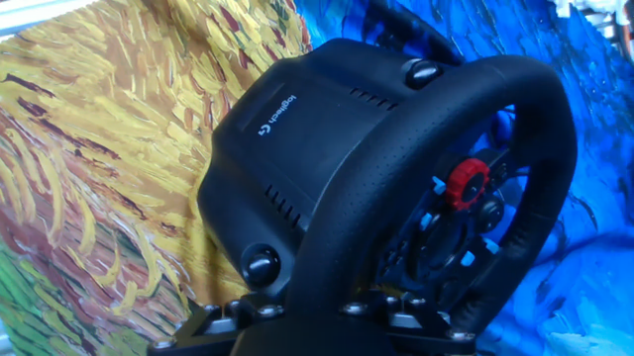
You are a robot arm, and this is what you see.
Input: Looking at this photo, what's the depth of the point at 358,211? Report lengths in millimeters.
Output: 218 mm
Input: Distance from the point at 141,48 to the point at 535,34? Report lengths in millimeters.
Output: 445 mm
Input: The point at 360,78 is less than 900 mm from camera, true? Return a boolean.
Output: True
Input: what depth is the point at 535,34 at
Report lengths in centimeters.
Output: 52.3 cm
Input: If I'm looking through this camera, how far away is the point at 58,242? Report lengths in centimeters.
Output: 46.4 cm
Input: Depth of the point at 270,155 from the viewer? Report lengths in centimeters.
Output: 37.5 cm
